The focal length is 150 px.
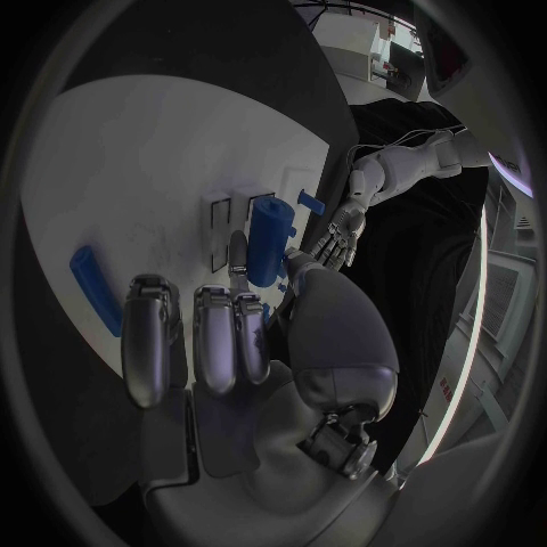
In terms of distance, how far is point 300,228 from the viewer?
0.310 metres

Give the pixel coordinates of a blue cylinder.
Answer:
[269,241]

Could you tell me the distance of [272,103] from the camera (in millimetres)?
112

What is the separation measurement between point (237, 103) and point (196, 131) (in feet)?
0.128

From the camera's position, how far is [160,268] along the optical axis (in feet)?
0.321

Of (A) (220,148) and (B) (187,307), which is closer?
(A) (220,148)

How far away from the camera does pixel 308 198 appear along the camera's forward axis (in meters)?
0.223

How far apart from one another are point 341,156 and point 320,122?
0.760ft

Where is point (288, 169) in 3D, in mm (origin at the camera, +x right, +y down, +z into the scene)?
(26, -109, 183)

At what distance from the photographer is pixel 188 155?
0.263 feet

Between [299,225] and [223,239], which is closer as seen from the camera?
[223,239]

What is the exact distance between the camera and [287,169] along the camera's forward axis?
0.180 meters

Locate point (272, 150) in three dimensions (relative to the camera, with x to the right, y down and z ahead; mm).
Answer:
(4, -104, 143)

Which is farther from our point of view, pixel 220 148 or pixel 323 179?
pixel 323 179

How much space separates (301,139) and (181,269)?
19.3cm

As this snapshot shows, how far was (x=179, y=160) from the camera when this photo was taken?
77 millimetres

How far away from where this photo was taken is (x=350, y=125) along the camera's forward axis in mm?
327

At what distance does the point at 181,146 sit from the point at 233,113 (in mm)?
45
